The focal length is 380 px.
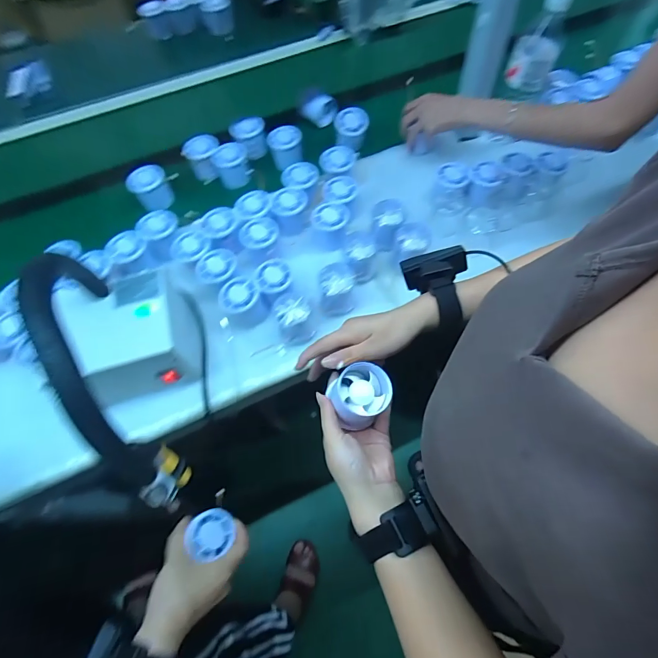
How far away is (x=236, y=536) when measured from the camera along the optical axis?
1.498 feet

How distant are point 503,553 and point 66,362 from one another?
1.197ft

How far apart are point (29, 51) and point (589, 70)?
48.92 inches

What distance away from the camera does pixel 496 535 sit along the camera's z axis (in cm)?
17.6

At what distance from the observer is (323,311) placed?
1.907 ft

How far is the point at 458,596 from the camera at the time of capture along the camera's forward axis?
0.27 m

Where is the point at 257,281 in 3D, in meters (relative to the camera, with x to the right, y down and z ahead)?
(-0.104, -0.069, 0.566)

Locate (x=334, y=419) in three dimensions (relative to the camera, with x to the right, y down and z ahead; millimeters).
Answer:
(6, 86, 355)

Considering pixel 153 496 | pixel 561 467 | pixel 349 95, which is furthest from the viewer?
pixel 349 95

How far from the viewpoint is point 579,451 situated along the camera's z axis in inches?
6.15

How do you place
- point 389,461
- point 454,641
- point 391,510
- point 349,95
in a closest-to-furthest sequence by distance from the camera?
point 454,641 < point 391,510 < point 389,461 < point 349,95

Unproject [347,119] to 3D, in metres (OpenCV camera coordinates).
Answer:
(0.036, -0.387, 0.721)

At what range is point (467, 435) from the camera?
0.21m

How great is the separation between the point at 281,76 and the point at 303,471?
1044 millimetres

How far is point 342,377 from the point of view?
0.36 metres

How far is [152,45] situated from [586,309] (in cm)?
119.7

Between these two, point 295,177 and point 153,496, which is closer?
point 153,496

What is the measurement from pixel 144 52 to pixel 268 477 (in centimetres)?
115.1

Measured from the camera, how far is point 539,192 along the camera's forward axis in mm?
630

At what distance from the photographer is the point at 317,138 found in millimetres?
825

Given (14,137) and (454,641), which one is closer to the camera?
(454,641)

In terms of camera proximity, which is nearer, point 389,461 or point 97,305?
point 389,461

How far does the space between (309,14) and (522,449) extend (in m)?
1.15
